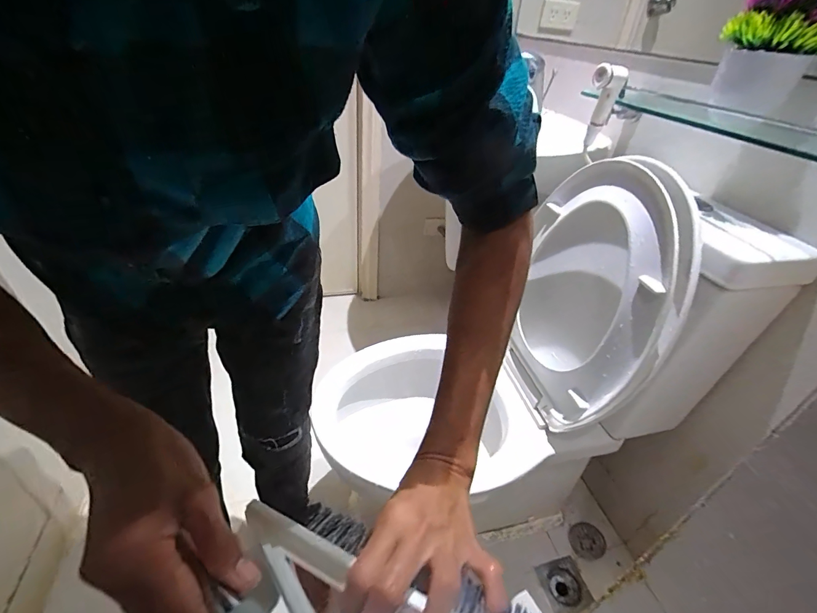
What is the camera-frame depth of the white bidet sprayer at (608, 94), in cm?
67.0
